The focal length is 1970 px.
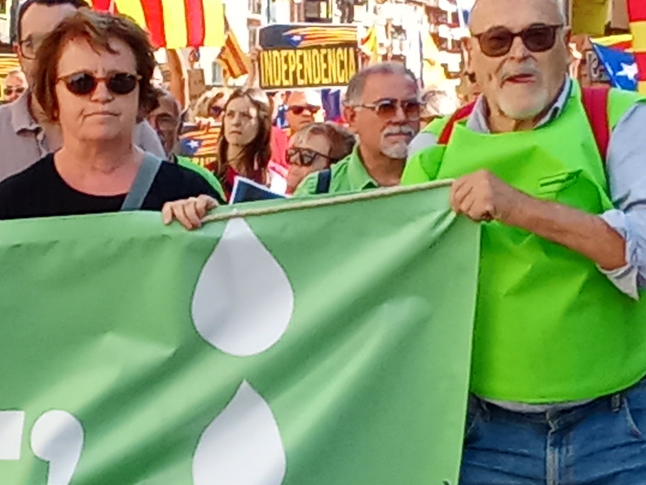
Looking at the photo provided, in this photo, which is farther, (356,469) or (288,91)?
(288,91)

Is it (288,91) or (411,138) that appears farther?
(288,91)

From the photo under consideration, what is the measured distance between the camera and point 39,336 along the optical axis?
13.1ft

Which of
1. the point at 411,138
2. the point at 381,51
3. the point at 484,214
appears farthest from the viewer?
the point at 381,51

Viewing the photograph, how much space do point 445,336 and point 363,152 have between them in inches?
90.7

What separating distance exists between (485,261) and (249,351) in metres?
0.50

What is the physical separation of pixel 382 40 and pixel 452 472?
56.5m

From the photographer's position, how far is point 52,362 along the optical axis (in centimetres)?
399

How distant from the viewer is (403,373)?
3.93 metres

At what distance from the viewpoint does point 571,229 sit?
12.2ft

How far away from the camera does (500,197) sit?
3.76m

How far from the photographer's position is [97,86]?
424 centimetres

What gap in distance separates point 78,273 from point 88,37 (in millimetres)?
576

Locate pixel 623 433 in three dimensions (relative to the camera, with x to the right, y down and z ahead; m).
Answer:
(0.59, 0.37, 3.90)

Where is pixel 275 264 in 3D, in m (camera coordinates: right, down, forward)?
(-0.10, 0.05, 4.01)

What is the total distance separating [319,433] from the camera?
3892mm

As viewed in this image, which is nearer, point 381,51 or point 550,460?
point 550,460

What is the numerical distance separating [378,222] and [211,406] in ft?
1.65

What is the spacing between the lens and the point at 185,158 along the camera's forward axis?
7.24 metres

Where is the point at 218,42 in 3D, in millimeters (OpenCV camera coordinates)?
(-576, -1097, 10813)

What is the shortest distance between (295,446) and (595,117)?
88 cm

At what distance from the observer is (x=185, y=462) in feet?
12.9

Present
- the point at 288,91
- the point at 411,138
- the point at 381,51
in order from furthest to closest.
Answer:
the point at 381,51, the point at 288,91, the point at 411,138
